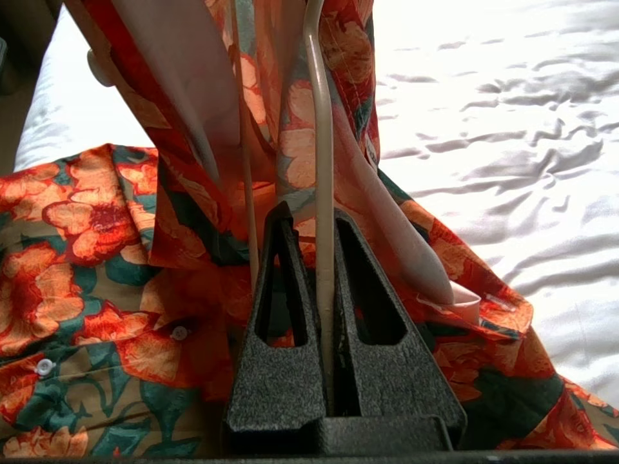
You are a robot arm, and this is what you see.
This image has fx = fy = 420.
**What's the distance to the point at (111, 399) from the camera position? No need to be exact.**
It's 0.31 meters away.

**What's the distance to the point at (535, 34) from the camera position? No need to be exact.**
It's 0.62 meters away.

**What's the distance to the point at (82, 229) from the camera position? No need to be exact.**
It's 0.39 meters away.

